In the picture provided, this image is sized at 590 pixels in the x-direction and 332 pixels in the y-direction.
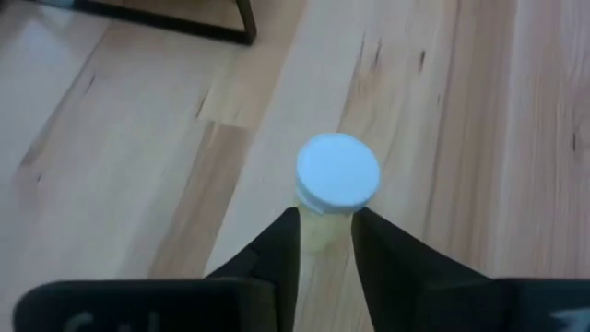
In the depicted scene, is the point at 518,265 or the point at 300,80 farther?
the point at 300,80

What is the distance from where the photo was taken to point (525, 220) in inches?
5.62

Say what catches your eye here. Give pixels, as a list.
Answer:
- small yellow bottle [324,217]

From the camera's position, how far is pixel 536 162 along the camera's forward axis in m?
0.152

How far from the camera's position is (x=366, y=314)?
0.135 metres

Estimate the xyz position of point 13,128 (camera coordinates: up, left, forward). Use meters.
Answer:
(0.025, 0.177, 0.184)

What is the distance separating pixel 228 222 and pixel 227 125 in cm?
5.6

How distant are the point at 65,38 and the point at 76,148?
0.090m

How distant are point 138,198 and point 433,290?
156 mm

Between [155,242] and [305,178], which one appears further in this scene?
[155,242]

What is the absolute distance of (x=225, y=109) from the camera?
0.582ft

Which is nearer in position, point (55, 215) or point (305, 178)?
point (305, 178)

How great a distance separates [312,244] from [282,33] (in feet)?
0.443

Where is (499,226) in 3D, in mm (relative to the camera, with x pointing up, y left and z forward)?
(-28, -97, 143)

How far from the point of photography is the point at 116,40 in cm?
20.3

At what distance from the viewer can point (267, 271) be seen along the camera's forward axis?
62 mm

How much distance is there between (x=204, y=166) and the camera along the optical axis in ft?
0.544

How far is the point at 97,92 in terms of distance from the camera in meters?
0.189
